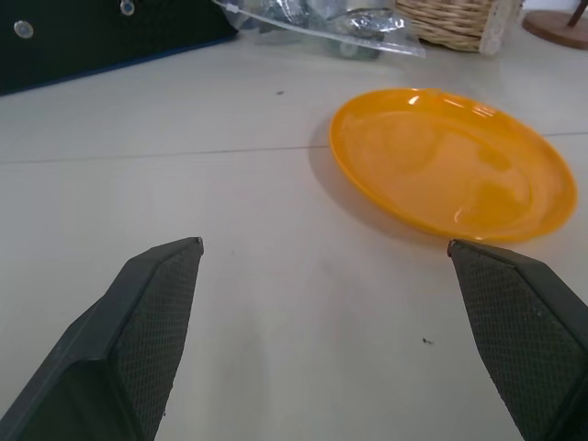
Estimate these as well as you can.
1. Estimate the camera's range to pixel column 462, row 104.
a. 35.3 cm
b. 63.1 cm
a.
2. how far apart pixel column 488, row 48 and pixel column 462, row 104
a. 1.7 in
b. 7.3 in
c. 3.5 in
b.
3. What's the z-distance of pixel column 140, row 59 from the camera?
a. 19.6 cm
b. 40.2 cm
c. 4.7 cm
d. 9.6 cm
b.
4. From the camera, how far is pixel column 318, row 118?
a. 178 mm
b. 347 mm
b.
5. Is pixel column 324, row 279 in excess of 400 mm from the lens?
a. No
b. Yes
a.
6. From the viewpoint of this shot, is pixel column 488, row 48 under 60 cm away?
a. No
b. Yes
b.
